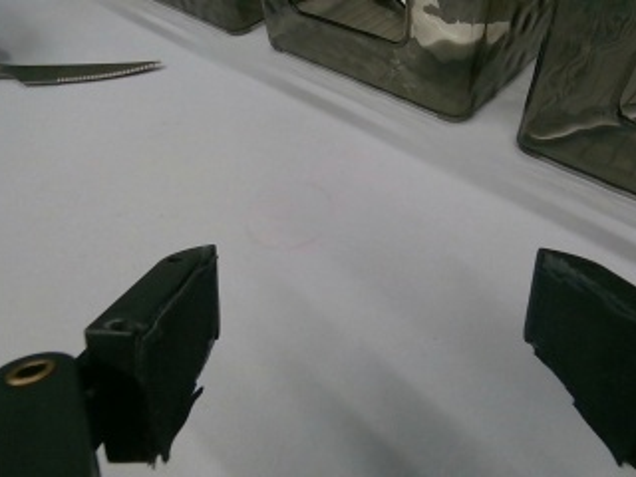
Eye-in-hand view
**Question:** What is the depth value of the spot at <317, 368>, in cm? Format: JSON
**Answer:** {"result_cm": 14.5}

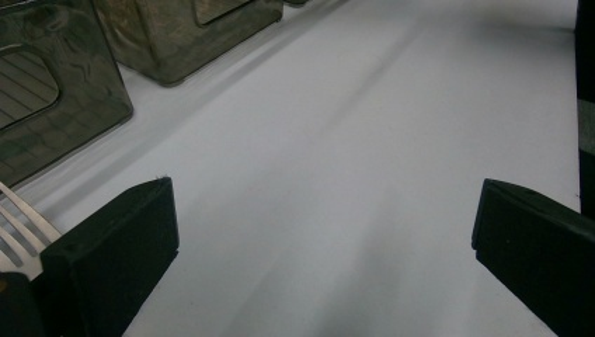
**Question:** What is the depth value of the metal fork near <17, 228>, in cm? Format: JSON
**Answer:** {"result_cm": 14.4}

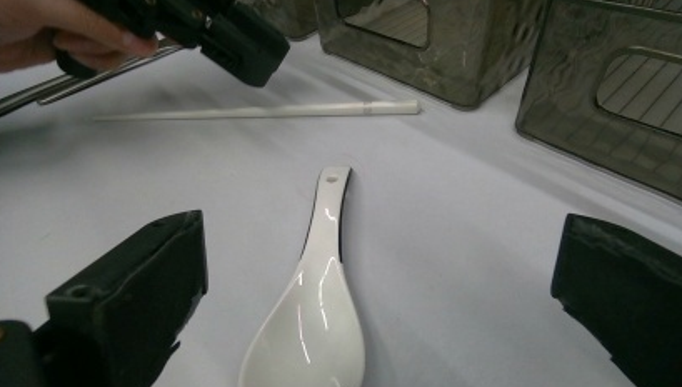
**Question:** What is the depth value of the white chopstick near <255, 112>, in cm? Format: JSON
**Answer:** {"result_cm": 25.9}

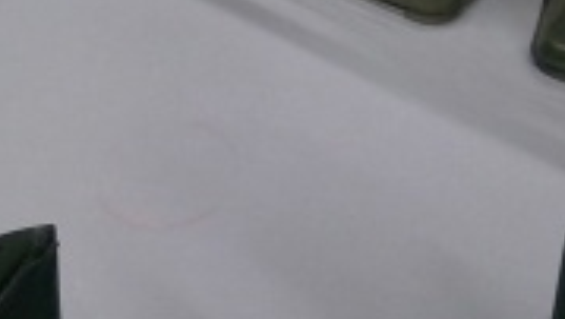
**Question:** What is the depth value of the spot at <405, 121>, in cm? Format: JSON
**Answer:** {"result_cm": 19.5}

